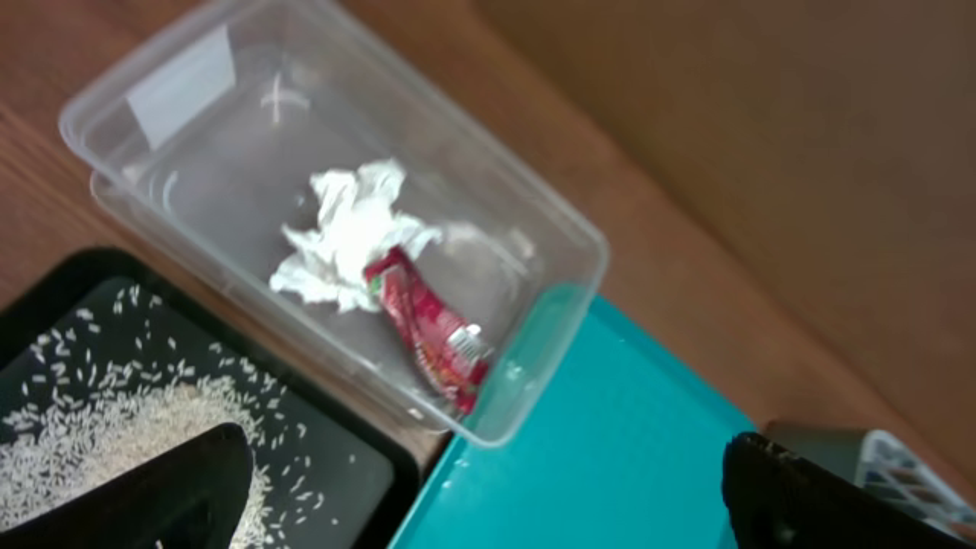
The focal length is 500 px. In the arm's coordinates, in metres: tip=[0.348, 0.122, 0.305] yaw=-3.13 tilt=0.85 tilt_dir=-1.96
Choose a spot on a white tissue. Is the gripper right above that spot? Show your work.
White tissue: at (360, 229)
Where the gripper would land: (316, 435)
Offset right in the image ≈ 0.009 m
Offset up in the image ≈ 0.144 m
Image right, in the arm's axes = (cos(yaw), sin(yaw)) = (cos(-3.13), sin(-3.13)) = (-1.000, -0.012)
Image up, in the arm's axes = (-sin(yaw), cos(yaw)) = (0.012, -1.000)
Move = offset right * image right + offset up * image up = 0.009 * (-1.000, -0.012) + 0.144 * (0.012, -1.000) = (-0.007, -0.144) m
Target = tip + move = (0.348, 0.122) + (-0.007, -0.144) = (0.341, -0.022) m
Length of the move = sqrt((-0.007)^2 + (-0.144)^2) = 0.144 m
Lined up (within 0.02 m)? 0.144 >= 0.02, so no
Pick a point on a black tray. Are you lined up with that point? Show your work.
Black tray: at (96, 273)
Where the gripper would land: (316, 435)
Offset right in the image ≈ -0.155 m
Offset up in the image ≈ 0.102 m
Image right, in the arm's axes = (cos(yaw), sin(yaw)) = (cos(-3.13), sin(-3.13)) = (-1.000, -0.012)
Image up, in the arm's axes = (-sin(yaw), cos(yaw)) = (0.012, -1.000)
Move = offset right * image right + offset up * image up = -0.155 * (-1.000, -0.012) + 0.102 * (0.012, -1.000) = (0.156, -0.100) m
Target = tip + move = (0.348, 0.122) + (0.156, -0.100) = (0.504, 0.022) m
Length of the move = sqrt(0.156^2 + (-0.100)^2) = 0.185 m
Lined up (within 0.02 m)? 0.185 >= 0.02, so no
